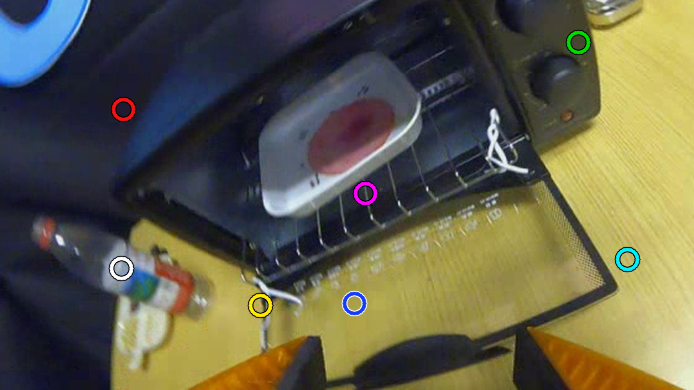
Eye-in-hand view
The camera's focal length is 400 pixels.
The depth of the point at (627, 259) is 21.0 centimetres.
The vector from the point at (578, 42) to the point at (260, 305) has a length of 37.1 centimetres.
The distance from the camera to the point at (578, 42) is 20.0 centimetres.
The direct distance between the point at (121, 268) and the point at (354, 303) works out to 24.7 centimetres.
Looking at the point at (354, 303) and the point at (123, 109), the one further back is the point at (123, 109).
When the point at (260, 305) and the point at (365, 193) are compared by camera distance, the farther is the point at (260, 305).
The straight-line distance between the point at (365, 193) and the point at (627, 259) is 19.6 centimetres.
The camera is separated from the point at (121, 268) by 35.8 centimetres.
